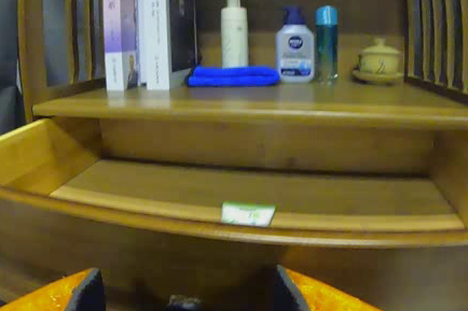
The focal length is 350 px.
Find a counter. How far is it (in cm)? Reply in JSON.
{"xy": [274, 107], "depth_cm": 34.4}
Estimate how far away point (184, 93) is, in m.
0.447
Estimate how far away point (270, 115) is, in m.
0.326
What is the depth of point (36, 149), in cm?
38.5
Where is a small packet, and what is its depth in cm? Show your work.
Pixel: (248, 214)
Edge pixels: (221, 212), (272, 217)
Size in the image = sqrt((272 - 221)**2 + (217 - 212)**2) = 51 px
Real size ~ 5.1 cm
Distance from the camera = focal length * real size / size in the image = 350 * 5.1 / 51 = 35.0 cm
